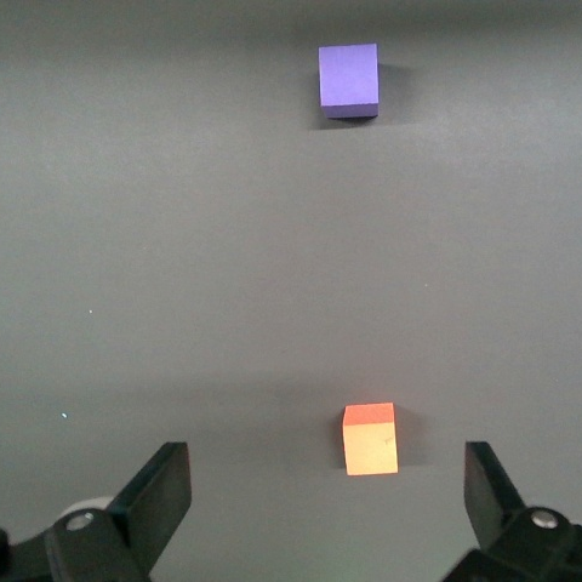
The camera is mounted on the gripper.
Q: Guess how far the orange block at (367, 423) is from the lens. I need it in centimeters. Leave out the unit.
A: 54.7
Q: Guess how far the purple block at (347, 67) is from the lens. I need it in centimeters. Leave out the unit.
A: 49.1
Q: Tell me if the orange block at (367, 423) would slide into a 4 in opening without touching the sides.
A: yes
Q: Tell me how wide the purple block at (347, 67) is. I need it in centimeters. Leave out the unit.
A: 6.0
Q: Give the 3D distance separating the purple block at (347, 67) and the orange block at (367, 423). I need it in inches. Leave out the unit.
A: 15.5
